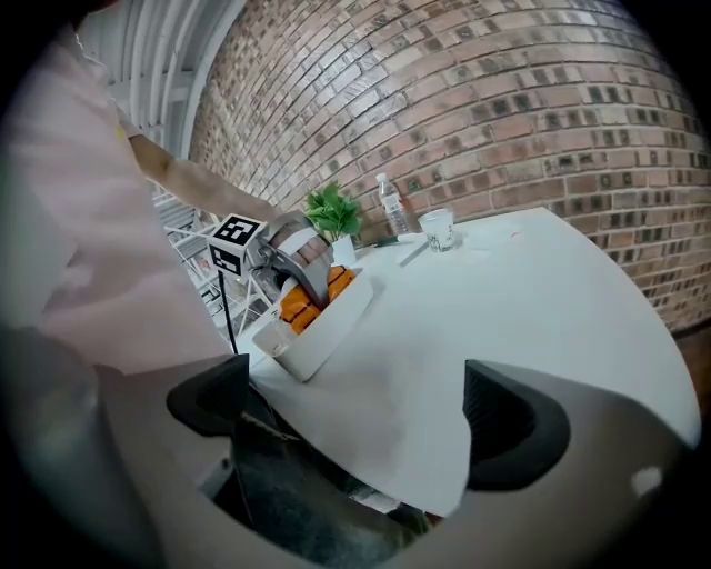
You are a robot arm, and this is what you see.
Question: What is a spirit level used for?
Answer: A spirit level is used to check whether a surface is perfectly horizontal or vertical.

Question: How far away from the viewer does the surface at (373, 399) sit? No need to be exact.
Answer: 13 cm

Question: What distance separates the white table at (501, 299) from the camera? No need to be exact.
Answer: 15 cm

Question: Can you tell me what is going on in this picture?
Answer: A person in a pale pink top holds a device with a black-and-white marker cube over a white box with orange items, on a white table by a brick wall.

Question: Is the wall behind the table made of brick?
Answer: Yes, the wall is made of brick.

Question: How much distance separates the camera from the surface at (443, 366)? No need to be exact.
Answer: 13 cm

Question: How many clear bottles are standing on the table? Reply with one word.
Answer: One

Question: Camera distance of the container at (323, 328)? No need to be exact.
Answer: 20 cm

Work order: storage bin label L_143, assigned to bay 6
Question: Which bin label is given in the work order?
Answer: L_143

